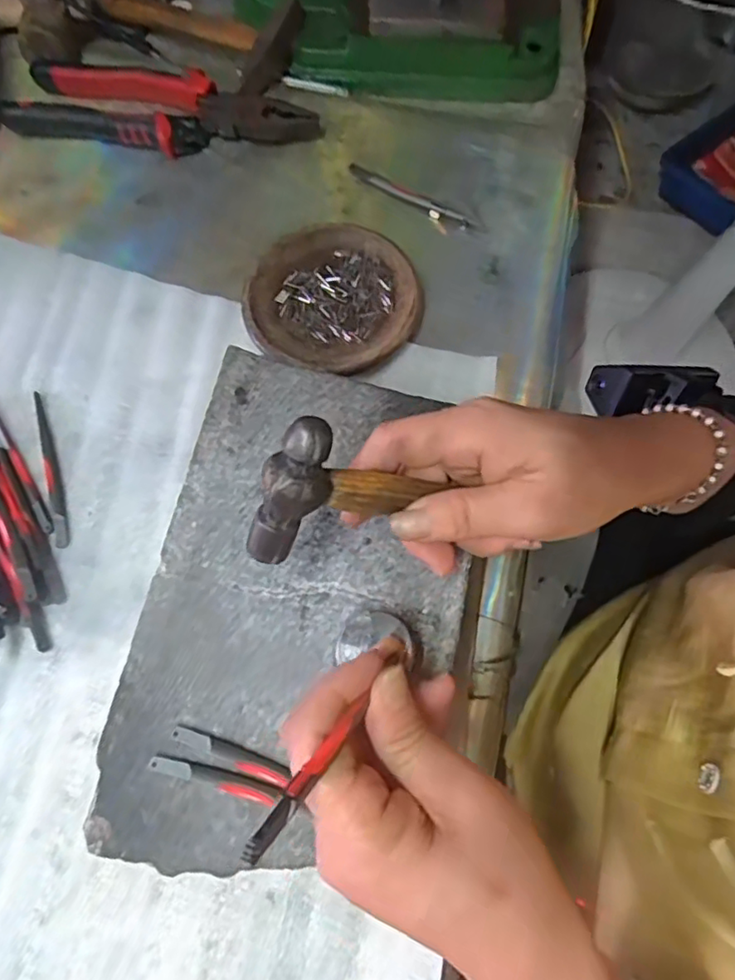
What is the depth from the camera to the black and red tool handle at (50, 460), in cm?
35.4
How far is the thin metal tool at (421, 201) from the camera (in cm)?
42.0
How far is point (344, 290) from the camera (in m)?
0.377
